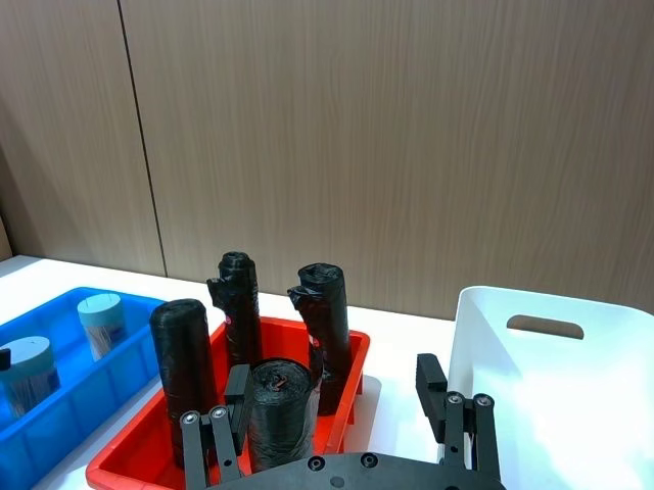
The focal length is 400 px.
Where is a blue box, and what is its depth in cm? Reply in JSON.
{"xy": [35, 441], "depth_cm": 35.0}
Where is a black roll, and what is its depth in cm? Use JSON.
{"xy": [178, 322], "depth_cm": 31.8}
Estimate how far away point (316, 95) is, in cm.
55.9
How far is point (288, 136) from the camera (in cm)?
59.3
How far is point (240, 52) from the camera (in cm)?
57.1
